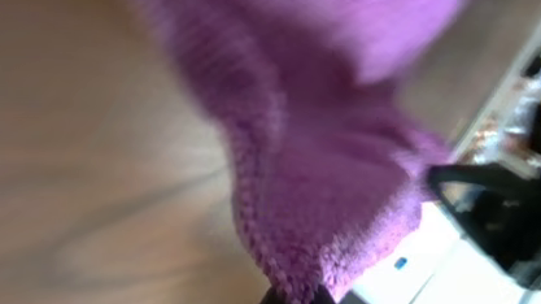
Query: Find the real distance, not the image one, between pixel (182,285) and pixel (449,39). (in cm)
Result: ~34.9 cm
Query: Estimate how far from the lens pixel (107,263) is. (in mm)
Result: ~199 mm
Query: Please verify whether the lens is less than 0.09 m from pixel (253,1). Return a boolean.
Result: false
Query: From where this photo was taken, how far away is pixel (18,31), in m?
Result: ~0.108 m
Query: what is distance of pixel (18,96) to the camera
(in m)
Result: ~0.118 m
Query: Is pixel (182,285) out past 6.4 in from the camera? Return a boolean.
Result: true
